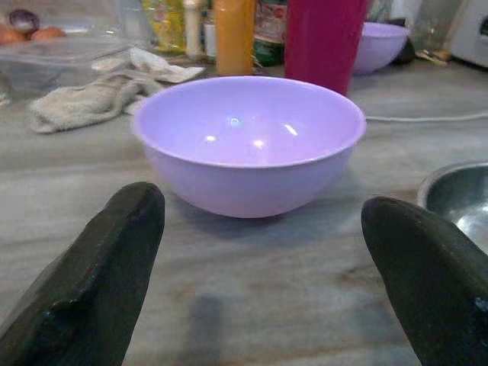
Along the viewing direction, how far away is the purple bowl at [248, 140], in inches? 9 in
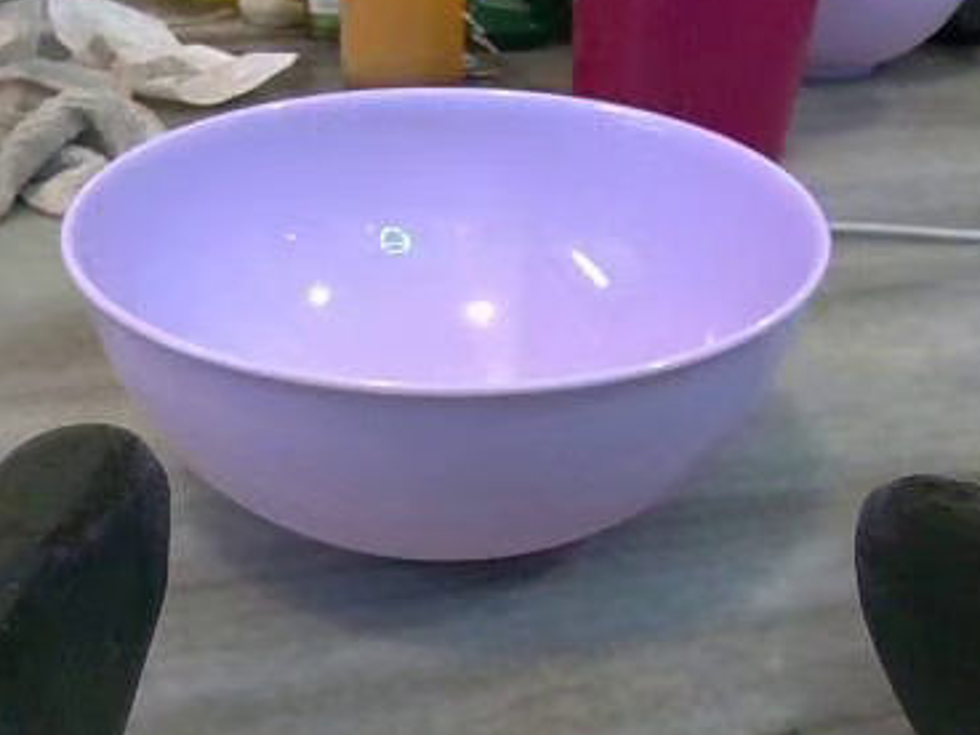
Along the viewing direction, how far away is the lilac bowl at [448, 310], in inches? 10 in
